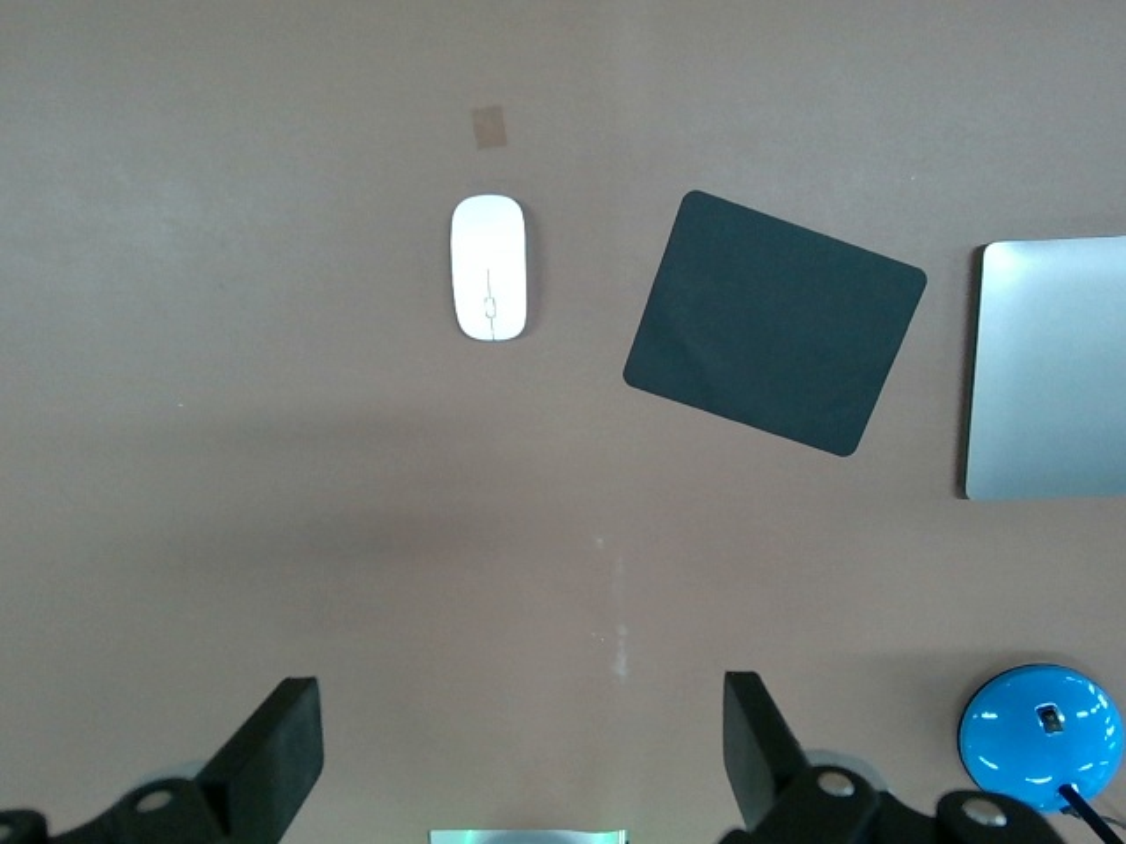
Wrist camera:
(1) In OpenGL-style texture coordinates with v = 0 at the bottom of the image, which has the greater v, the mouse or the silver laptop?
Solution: The mouse.
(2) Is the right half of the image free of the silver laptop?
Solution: No.
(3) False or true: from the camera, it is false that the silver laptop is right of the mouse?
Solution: False.
